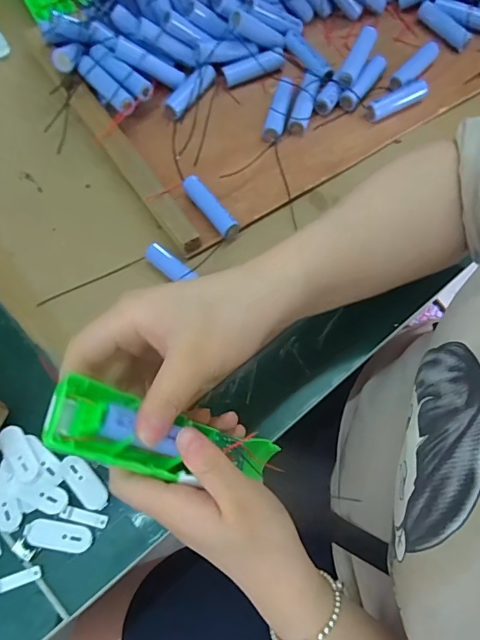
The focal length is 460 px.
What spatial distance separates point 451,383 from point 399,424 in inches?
5.35

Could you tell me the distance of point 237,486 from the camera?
0.257 meters

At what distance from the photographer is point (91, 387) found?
26.1 centimetres

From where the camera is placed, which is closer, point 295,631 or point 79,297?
point 295,631

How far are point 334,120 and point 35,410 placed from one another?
0.399 meters

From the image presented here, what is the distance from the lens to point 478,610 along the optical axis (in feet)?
0.665

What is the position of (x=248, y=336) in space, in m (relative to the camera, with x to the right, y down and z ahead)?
(0.006, 0.012, 0.272)

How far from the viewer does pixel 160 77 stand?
50.0cm

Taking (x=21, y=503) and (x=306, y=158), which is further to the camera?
(x=306, y=158)

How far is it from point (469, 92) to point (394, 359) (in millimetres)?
295

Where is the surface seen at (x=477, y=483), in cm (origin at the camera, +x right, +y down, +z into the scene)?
(13.0, 8.9, 22.7)

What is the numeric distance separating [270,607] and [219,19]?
532mm

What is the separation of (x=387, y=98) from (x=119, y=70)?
26.3 centimetres

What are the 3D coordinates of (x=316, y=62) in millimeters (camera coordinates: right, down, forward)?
(81, -255, 507)

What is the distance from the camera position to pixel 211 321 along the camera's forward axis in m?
0.266

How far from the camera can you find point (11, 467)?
0.363 m

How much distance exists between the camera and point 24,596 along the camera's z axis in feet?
1.067

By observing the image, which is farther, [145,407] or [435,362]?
[435,362]

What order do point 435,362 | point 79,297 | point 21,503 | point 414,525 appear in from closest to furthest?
point 414,525
point 435,362
point 21,503
point 79,297

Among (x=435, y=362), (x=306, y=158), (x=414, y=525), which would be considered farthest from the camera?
(x=306, y=158)

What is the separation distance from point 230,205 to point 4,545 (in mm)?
347

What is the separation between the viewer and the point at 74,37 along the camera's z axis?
506 millimetres

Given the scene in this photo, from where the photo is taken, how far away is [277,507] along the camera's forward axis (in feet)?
0.892
